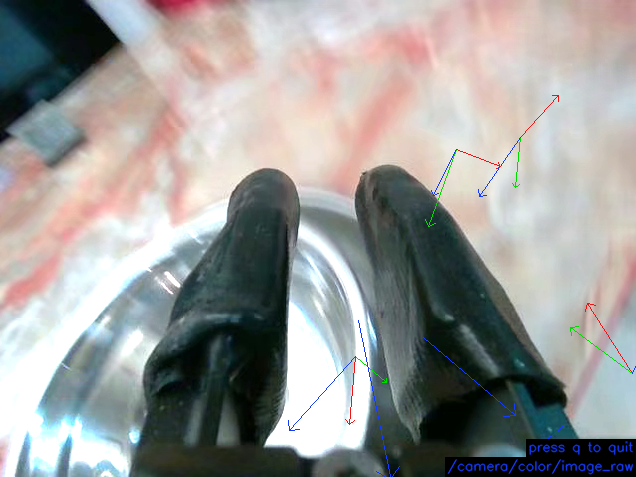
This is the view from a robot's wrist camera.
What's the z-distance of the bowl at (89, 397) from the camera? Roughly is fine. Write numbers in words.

eighteen centimetres

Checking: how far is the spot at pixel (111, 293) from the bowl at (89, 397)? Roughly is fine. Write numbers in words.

five centimetres

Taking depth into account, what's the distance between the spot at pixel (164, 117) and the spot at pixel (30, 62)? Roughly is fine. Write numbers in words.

sixty-nine centimetres

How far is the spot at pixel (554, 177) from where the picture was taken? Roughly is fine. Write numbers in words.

twenty centimetres

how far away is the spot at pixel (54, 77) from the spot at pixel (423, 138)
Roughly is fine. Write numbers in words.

ninety-nine centimetres

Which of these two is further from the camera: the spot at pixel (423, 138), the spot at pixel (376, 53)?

the spot at pixel (376, 53)

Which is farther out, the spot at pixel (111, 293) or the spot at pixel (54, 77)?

the spot at pixel (54, 77)

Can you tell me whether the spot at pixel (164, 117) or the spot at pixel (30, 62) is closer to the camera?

the spot at pixel (164, 117)

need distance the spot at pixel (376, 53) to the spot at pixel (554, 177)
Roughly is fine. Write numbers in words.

twenty centimetres

